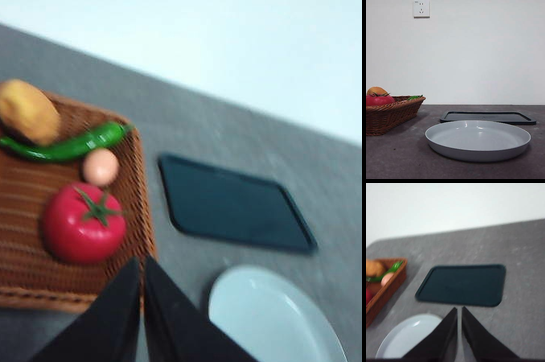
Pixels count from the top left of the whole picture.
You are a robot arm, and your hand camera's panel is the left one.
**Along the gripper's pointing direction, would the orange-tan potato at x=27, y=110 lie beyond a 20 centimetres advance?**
yes

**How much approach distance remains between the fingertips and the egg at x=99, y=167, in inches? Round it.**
12 inches from the fingertips.

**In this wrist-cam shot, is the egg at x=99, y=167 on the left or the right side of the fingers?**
The answer is left.

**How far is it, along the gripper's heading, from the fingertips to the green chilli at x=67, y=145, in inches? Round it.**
Estimated 13 inches.

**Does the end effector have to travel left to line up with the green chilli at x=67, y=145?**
yes

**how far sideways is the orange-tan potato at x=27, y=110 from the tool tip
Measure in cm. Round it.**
I'd say 13 centimetres to the left.

